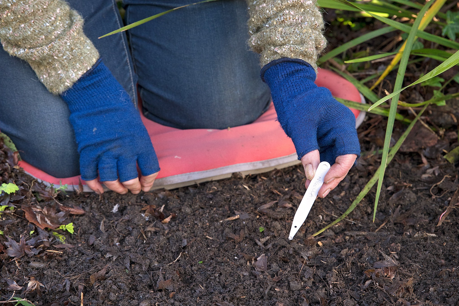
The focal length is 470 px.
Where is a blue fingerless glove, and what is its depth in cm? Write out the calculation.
Location: (108, 128)
Endpoints: (85, 73), (129, 179)
Span in the image = √((129 - 85)² + (179 - 73)²) = 115 px
Physical span ≈ 14.8 cm
Depth = focal length · physical span / span in the image = 470 · 14.8 / 115 = 60.5 cm
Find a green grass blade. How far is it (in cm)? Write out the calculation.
Location: (374, 175)
Endpoints: (317, 235), (427, 104)
Span in the image = √((427 - 317)² + (235 - 104)²) = 171 px
Physical span ≈ 22.3 cm
Depth = focal length · physical span / span in the image = 470 · 22.3 / 171 = 61.3 cm
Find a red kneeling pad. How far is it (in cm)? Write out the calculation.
Location: (220, 146)
Endpoints: (30, 174), (363, 102)
Span in the image = √((363 - 30)² + (174 - 102)²) = 341 px
Physical span ≈ 49.5 cm
Depth = focal length · physical span / span in the image = 470 · 49.5 / 341 = 68.2 cm
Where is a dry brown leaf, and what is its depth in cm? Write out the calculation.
Location: (44, 216)
Endpoints: (21, 209), (63, 220)
Span in the image = √((63 - 21)² + (220 - 209)²) = 43 px
Physical span ≈ 5.3 cm
Depth = focal length · physical span / span in the image = 470 · 5.3 / 43 = 57.9 cm
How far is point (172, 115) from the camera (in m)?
0.771
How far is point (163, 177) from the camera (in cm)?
66.2
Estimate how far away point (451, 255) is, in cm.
56.3
